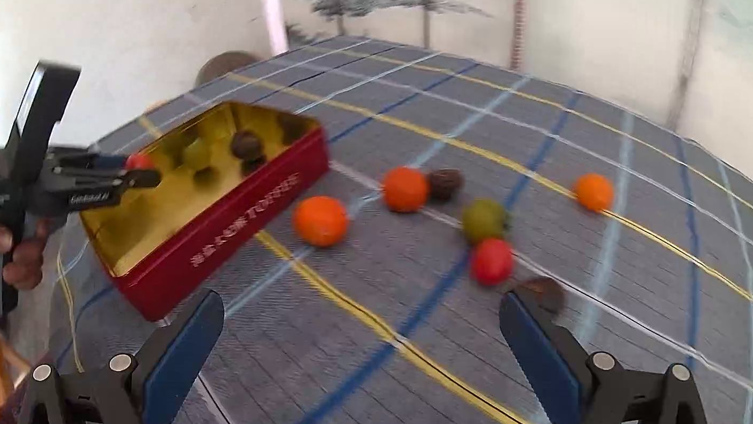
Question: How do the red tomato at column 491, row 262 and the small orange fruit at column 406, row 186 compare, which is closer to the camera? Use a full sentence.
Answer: For the red tomato at column 491, row 262 versus the small orange fruit at column 406, row 186, closer to the camera is the red tomato.

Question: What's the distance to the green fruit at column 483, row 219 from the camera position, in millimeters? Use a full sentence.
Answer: The green fruit at column 483, row 219 sits 221 millimeters from the camera.

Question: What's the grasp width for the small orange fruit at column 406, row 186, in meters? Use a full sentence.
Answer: The width of the small orange fruit at column 406, row 186 is 0.037 meters.

